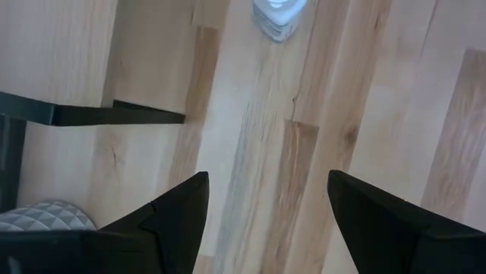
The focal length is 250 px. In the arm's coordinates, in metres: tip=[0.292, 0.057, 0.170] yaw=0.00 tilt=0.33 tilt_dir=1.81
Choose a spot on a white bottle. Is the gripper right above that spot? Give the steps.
White bottle: pixel (276, 12)
Spot straight below the gripper: (267, 151)
Offset right in the image: about 0.008 m
Offset up in the image: about 0.124 m
Image right, in the arm's axes = (cos(yaw), sin(yaw)) = (cos(0.00), sin(0.00)) = (1.000, 0.000)
Image up, in the arm's axes = (-sin(yaw), cos(yaw)) = (0.000, 1.000)
Move = offset right * image right + offset up * image up = 0.008 * (1.000, 0.000) + 0.124 * (0.000, 1.000) = (0.008, 0.124) m
New position = tip + move = (0.292, 0.057) + (0.008, 0.124) = (0.300, 0.181) m
Length of the move = sqrt(0.008^2 + 0.124^2) = 0.124 m
Lined up (within 0.02 m)? 0.124 >= 0.02, so no
